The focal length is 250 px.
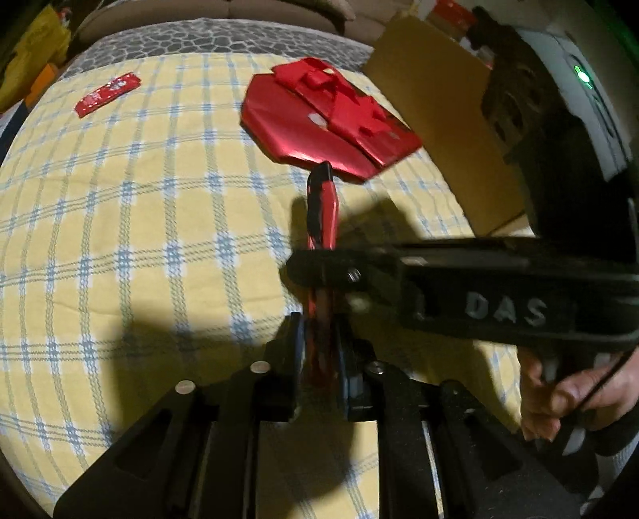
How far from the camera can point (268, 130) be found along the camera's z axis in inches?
6.29

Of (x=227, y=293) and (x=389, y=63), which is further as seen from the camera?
(x=389, y=63)

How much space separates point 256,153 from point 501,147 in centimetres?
16.2

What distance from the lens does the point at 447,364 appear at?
0.148 metres

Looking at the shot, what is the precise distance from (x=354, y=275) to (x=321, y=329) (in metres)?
0.035

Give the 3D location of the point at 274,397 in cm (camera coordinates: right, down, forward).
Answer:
(-1.4, 4.5, 6.9)

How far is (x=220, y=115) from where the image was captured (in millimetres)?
169

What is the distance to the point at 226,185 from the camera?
0.472 ft

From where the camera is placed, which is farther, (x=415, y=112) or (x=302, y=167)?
(x=415, y=112)

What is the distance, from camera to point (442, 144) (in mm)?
247

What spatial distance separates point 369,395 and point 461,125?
0.926ft

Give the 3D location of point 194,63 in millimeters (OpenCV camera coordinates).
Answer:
(-143, -227, 193)

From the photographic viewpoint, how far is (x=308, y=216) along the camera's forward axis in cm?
13.0

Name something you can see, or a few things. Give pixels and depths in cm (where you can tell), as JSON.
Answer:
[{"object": "red utility knife", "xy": [322, 215], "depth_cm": 12.6}, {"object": "brown cardboard sheet", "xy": [439, 111], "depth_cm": 23.5}, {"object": "folded red bag", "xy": [319, 119], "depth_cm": 18.6}, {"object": "grey patterned cover", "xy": [199, 36]}, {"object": "small red packet", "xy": [107, 93]}]

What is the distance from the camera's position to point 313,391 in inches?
4.49

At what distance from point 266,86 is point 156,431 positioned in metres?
0.242

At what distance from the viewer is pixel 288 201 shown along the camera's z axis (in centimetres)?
15.5

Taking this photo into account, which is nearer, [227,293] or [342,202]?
[227,293]
